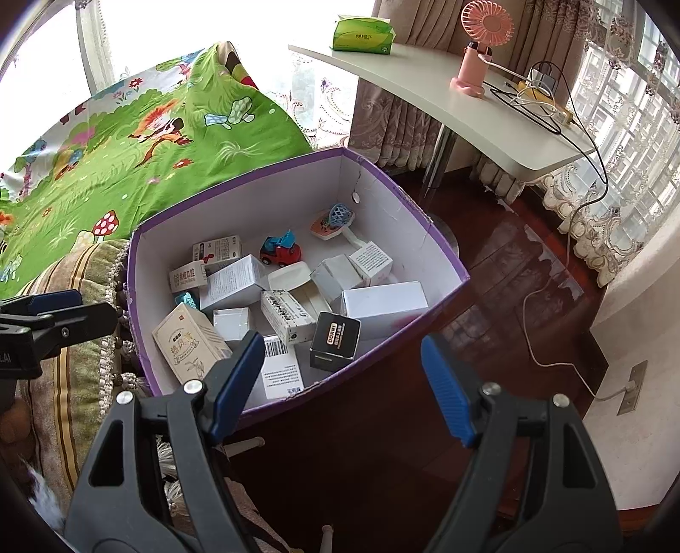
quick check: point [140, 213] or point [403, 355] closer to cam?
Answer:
Point [140, 213].
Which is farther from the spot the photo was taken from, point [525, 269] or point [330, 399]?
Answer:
Point [525, 269].
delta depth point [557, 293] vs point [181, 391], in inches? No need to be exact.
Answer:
About 37 inches.
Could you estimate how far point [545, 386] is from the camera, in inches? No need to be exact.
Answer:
About 28 inches.
